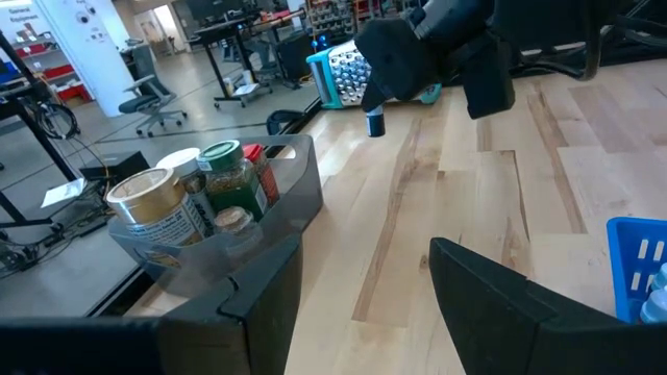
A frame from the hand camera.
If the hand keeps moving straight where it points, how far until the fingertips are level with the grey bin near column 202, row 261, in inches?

Along the gripper's pointing direction, the grey bin near column 202, row 261 lies ahead of the fingertips by 5.6 in.

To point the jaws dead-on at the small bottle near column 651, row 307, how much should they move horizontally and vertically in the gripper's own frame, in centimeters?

Aligning the claw with the small bottle near column 651, row 307 in the end effector's frame takes 15.7 cm right and 6.3 cm down.

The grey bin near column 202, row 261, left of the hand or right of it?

Relative to the gripper, the grey bin near column 202, row 261 is on the left.

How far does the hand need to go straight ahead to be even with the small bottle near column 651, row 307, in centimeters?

For the fingertips to be even with the small bottle near column 651, row 307, the arm must advance 5.0 cm.

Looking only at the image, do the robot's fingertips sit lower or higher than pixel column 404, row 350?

The robot's fingertips are higher in the image.

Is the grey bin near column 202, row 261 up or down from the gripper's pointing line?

In the gripper's own frame, the vertical direction toward the grey bin near column 202, row 261 is down.

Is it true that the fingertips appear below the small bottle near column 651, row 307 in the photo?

No.

